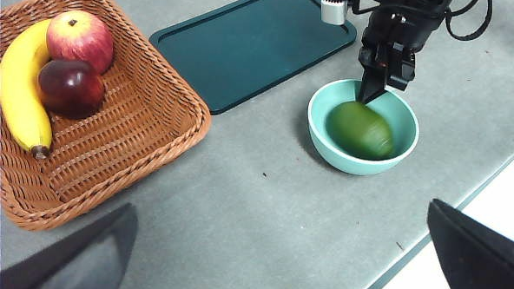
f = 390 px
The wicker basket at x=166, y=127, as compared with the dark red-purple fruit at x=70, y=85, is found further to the right in the image.
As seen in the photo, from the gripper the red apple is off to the left.
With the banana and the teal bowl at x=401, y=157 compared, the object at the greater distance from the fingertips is the banana.
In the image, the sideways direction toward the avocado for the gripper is right.
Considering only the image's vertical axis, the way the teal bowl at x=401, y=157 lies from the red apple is down.
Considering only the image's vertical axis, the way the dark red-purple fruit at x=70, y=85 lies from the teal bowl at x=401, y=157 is up.
